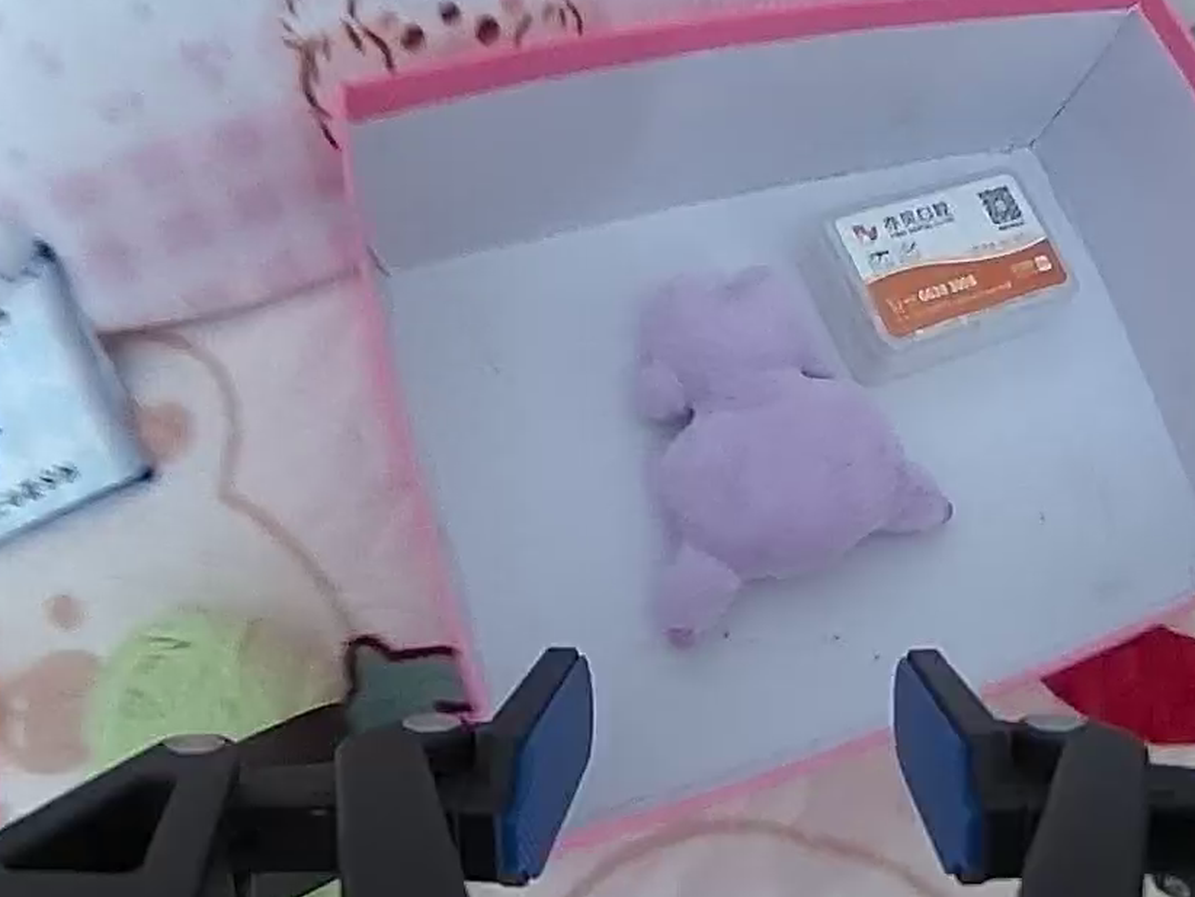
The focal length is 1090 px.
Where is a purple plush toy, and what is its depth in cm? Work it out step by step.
Pixel: (785, 465)
Opposite edges: (672, 281), (808, 572)
Span in pixels = √((808 - 672)² + (572 - 281)²) = 321 px
Physical span ≈ 10.5 cm
Distance from the camera = focal length × physical span / span in pixels = 1090 × 10.5 / 321 = 35.7 cm
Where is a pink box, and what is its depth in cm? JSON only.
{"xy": [526, 191], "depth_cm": 34.9}
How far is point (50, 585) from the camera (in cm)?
30.1
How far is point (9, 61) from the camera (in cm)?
25.9
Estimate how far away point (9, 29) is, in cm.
25.6
